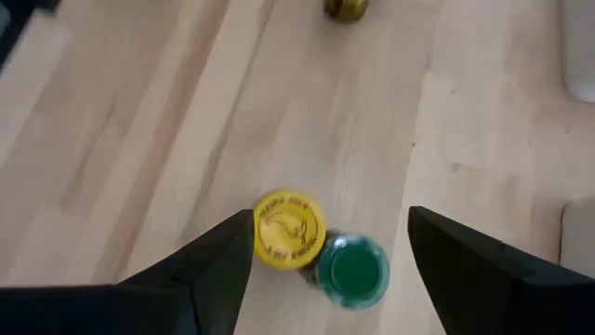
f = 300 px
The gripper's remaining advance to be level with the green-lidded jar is 0.054 m.
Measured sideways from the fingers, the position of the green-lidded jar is 0.023 m right.
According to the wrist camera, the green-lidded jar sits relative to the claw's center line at 0.066 m down.
